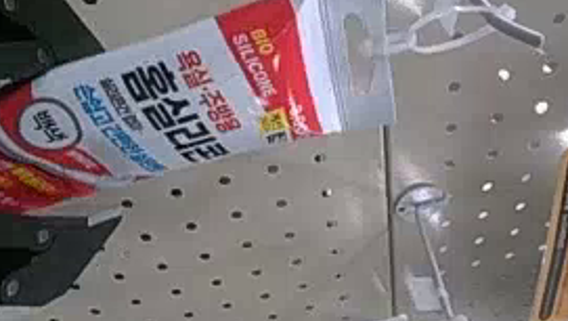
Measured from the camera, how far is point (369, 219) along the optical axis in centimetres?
30.8

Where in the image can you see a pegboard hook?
[489,5]

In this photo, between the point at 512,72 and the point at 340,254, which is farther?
the point at 340,254

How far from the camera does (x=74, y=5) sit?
7.90 inches

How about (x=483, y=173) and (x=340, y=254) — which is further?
(x=340, y=254)

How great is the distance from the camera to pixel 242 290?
0.334 m

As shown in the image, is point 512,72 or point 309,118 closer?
point 309,118

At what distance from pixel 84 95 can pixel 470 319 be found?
15.95 inches

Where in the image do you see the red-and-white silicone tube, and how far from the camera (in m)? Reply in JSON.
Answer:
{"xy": [208, 95], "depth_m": 0.123}

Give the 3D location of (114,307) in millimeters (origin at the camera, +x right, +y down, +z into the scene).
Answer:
(-118, 102, 324)

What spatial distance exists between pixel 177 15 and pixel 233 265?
176 millimetres

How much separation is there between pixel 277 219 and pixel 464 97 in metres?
0.137

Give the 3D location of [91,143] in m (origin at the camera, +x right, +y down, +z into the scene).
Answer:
(-0.054, -0.005, 0.130)

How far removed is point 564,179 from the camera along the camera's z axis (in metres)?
0.215

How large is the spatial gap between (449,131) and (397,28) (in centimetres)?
7.9

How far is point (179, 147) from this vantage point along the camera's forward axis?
133 millimetres

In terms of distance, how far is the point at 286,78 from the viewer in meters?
0.125

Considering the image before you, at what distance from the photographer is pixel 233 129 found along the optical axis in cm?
13.0

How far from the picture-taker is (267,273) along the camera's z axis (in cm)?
32.7
